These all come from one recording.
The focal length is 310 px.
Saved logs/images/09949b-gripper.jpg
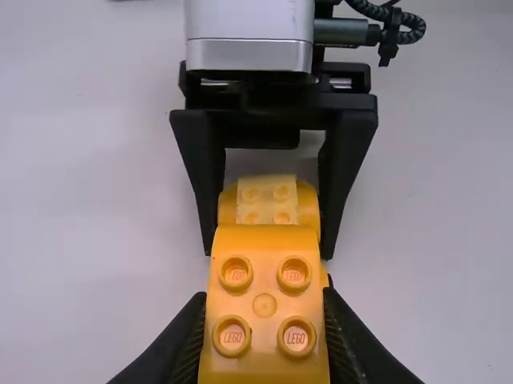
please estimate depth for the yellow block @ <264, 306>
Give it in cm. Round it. It's about 8 cm away.
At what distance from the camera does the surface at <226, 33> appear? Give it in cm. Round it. Looks like 10 cm.
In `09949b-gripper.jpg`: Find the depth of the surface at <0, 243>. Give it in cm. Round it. Around 21 cm.
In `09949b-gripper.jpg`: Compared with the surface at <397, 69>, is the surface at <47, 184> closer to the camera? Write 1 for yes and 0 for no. 1
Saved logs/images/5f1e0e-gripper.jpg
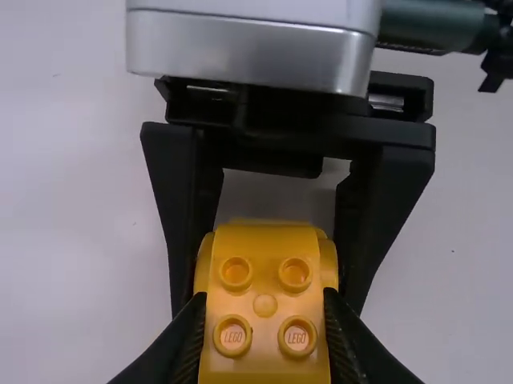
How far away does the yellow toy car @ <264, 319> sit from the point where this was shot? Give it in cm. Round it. Estimated at 8 cm.
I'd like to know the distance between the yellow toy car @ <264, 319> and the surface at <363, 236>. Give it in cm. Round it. Just about 5 cm.
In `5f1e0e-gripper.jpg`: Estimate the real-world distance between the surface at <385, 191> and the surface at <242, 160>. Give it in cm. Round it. Looks like 6 cm.
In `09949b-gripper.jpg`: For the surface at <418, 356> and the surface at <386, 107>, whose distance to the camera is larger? The surface at <386, 107>, it's more distant.
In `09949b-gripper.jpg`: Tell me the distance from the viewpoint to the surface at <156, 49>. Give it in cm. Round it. 32 cm.
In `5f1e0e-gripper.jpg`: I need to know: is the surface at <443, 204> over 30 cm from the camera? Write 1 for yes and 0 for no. 0
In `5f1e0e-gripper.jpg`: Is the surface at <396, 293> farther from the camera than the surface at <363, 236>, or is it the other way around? The surface at <396, 293> is further away.
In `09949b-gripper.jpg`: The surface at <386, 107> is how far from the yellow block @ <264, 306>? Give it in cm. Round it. Just about 22 cm.
